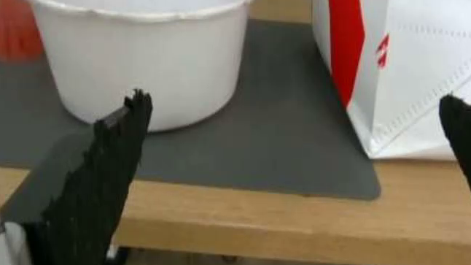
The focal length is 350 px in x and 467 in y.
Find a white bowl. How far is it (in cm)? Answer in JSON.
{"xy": [154, 23], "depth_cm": 27.8}
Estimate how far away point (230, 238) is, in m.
0.25
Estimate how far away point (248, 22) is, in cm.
61.9
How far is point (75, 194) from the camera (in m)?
0.08
